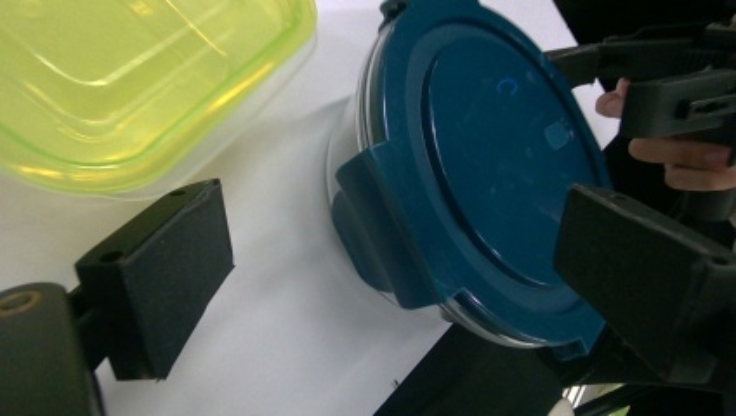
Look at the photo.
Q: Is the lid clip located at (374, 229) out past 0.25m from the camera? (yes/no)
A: no
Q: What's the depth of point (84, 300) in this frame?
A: around 0.062m
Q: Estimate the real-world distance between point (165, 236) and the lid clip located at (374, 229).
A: around 0.064m
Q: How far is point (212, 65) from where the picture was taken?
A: around 0.162m
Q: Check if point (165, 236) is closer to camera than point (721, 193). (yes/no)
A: yes
